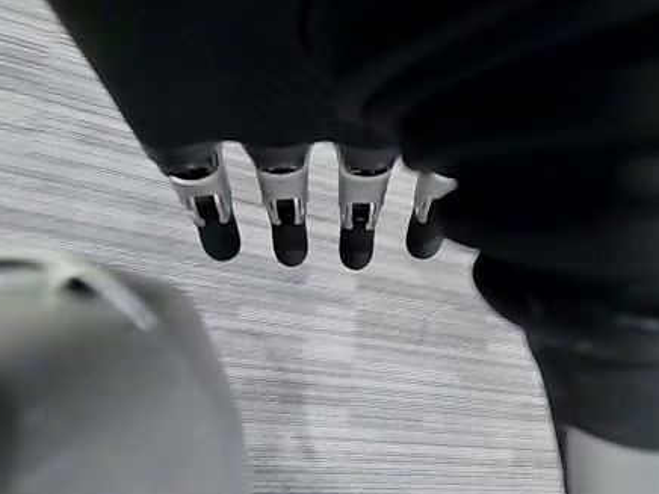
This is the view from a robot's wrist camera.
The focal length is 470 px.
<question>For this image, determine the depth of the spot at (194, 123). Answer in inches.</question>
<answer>It's roughly 3.0 inches from the lens.</answer>
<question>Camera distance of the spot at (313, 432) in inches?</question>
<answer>I'd estimate 26.1 inches.</answer>
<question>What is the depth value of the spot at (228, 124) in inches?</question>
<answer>3.0 inches.</answer>
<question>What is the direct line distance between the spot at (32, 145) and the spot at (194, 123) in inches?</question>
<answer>Around 26.1 inches, point to point.</answer>
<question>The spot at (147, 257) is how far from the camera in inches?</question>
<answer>It's about 25.2 inches away.</answer>
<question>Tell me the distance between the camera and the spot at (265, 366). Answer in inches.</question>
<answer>25.9 inches, roughly.</answer>
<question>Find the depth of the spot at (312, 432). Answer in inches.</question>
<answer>Roughly 26.1 inches.</answer>
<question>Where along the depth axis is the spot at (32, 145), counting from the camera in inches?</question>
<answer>Estimated at 24.9 inches.</answer>
